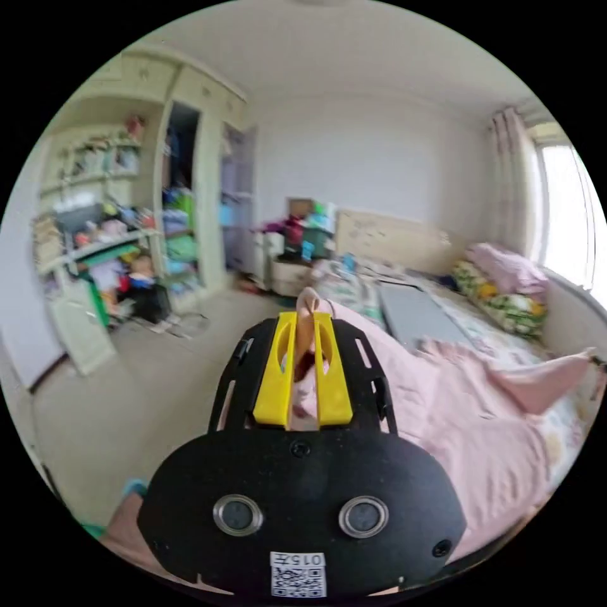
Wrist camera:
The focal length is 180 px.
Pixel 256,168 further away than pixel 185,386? yes
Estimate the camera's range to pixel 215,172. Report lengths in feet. 6.2 ft
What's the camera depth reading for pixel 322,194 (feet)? 6.5 ft
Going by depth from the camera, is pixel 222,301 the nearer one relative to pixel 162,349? no
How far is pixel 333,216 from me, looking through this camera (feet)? 6.6 ft
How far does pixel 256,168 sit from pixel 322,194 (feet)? 3.6 ft
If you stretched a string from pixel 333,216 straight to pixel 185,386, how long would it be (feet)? 7.6 ft
